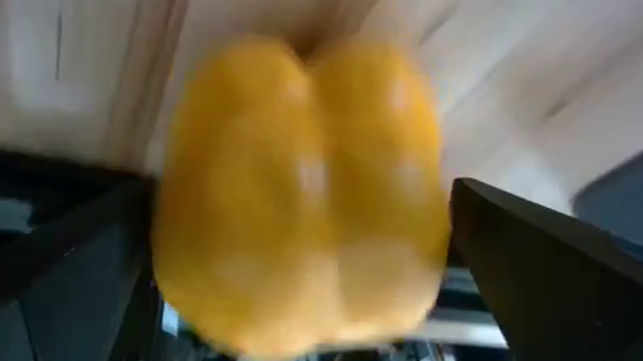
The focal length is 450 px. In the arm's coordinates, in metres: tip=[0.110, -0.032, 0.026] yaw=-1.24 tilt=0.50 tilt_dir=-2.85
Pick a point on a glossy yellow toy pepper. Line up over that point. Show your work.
Glossy yellow toy pepper: pixel (301, 216)
Where the gripper would land: (312, 207)
Gap right in the image: about -0.004 m
Gap up in the image: about 0.022 m, after correcting for the viewing angle (in raw pixels, the point is below the landing spot)
Image right, in the arm's axes = (cos(yaw), sin(yaw)) = (cos(-1.24), sin(-1.24)) = (0.325, -0.946)
Image up, in the arm's axes = (-sin(yaw), cos(yaw)) = (0.946, 0.325)
Move = gap right * image right + gap up * image up = -0.004 * (0.325, -0.946) + 0.022 * (0.946, 0.325) = (0.020, 0.011) m
Goal = tip + move = (0.110, -0.032) + (0.020, 0.011) = (0.130, -0.021) m
Distance to move = sqrt(0.020^2 + 0.011^2) = 0.023 m
Lined up already (within 0.02 m)? 0.023 >= 0.02, so no
